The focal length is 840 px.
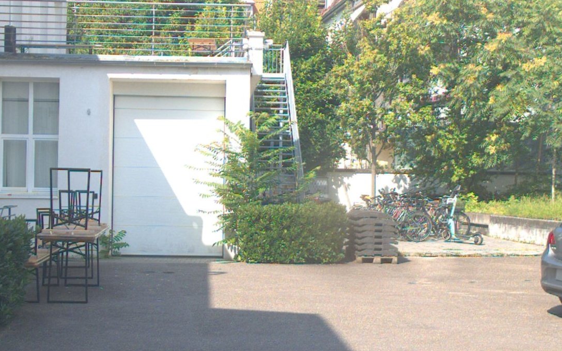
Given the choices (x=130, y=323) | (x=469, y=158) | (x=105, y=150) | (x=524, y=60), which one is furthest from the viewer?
(x=469, y=158)

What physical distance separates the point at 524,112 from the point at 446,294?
1669 centimetres

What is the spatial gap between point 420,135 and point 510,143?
4.11 m

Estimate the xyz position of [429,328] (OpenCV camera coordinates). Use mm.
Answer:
(1576, 1554, 8958)

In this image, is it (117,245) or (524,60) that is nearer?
(117,245)

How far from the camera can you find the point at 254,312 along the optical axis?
9548mm

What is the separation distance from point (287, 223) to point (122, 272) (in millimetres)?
3586

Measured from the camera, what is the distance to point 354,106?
78.7ft

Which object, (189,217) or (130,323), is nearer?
(130,323)

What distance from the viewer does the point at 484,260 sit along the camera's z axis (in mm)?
17211

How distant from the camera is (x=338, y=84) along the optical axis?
25.3 meters

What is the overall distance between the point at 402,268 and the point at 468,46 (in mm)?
12654

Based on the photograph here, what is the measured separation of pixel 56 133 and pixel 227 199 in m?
4.09

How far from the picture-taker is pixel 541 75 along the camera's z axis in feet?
76.0

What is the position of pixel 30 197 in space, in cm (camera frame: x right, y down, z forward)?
(-524, 43, 1736)

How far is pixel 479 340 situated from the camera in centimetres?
833

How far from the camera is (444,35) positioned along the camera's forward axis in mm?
24335

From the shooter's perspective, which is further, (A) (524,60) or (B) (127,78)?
(A) (524,60)

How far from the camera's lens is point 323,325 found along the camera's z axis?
8841 millimetres

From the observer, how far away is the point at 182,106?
18.4 metres

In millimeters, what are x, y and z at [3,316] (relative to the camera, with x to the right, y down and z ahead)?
(-2676, 1303, 7993)

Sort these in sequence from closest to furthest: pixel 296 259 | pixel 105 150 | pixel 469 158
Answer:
pixel 296 259, pixel 105 150, pixel 469 158

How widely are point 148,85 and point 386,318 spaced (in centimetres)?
1022
